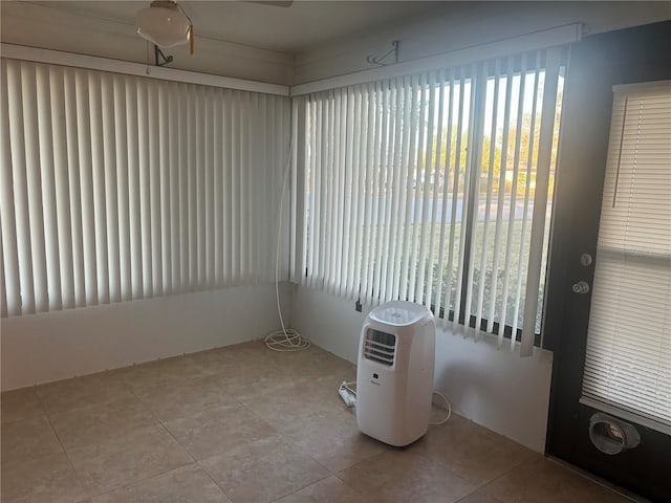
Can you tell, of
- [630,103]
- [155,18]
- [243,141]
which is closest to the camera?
[155,18]

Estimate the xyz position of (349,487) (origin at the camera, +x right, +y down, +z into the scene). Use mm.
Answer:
(67, 1112, 2342)

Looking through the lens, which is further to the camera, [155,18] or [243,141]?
[243,141]

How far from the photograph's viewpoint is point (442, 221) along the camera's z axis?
296cm

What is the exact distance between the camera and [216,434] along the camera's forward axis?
9.14 feet

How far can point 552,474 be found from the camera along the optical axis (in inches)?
98.4

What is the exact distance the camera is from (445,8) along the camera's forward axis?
2904mm

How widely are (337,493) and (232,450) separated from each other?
2.13 feet

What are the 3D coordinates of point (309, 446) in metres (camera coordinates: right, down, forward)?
(-0.14, 1.06, 2.69)

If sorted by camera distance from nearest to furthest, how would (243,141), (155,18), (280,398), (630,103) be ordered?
(155,18), (630,103), (280,398), (243,141)

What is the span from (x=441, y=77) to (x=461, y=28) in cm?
29

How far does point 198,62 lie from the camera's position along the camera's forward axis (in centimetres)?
368

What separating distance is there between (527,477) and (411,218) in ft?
5.20

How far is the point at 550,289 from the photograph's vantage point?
8.33ft

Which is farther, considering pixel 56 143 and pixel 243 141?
pixel 243 141

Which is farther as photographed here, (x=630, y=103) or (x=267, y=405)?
(x=267, y=405)

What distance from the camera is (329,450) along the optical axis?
8.75ft

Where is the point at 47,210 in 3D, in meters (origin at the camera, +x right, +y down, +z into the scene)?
(-1.85, -0.27, 3.20)

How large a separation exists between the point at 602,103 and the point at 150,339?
3329 mm

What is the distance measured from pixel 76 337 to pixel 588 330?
3.23 meters

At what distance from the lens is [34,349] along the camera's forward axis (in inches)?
131

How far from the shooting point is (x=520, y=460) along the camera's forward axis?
8.57 feet

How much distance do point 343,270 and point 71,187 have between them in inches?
77.0
